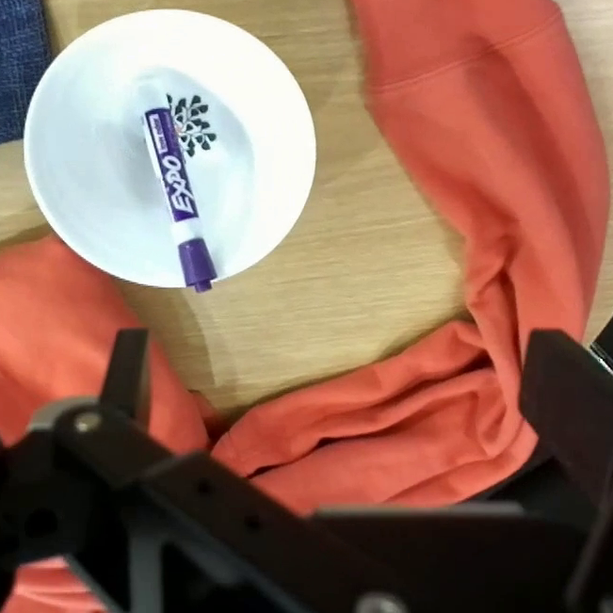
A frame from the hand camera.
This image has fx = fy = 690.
**Question:** Check whether the width of the round white bowl at pixel [95, 152] is under 30cm.
**Answer:** Yes

**Question:** what depth is the slim purple plastic marker at pixel [179, 193] at
**Answer:** About 38cm

